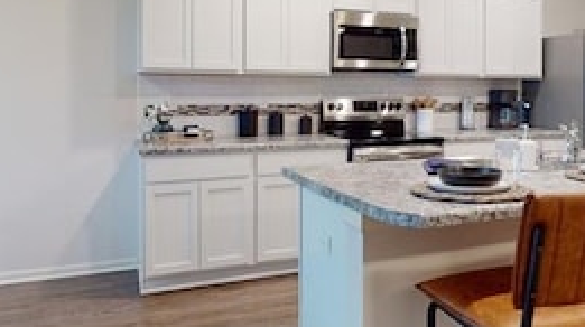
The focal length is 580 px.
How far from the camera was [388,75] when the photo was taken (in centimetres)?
471

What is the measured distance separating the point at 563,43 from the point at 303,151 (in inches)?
105

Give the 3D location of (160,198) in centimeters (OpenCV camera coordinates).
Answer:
(-79, 21, 363)

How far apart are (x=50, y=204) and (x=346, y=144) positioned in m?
2.04

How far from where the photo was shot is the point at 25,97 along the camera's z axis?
3935 mm

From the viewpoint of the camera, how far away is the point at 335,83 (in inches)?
183

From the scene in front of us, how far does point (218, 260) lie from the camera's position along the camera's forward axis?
3.76 metres

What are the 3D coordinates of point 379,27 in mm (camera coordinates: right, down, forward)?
(683, -1040, 4338)

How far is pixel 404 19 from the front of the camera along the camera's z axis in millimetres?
4409

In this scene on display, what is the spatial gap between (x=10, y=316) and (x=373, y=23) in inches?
120

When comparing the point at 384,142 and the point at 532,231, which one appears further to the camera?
the point at 384,142

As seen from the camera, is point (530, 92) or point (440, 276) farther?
point (530, 92)

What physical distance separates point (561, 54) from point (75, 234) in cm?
418

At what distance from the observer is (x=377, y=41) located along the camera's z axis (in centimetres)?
437

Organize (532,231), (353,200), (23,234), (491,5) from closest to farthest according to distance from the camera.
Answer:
(532,231) → (353,200) → (23,234) → (491,5)

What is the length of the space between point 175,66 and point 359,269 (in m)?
2.51

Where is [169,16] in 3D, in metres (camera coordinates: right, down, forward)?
(-0.79, -0.97, 3.84)

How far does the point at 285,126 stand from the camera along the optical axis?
14.9 feet

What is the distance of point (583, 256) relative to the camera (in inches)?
56.3

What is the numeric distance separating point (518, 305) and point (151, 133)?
3103 millimetres

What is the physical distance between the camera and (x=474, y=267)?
75.8 inches

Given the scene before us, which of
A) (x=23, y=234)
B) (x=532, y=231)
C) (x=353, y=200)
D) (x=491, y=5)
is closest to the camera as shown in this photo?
(x=532, y=231)

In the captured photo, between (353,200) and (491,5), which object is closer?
(353,200)
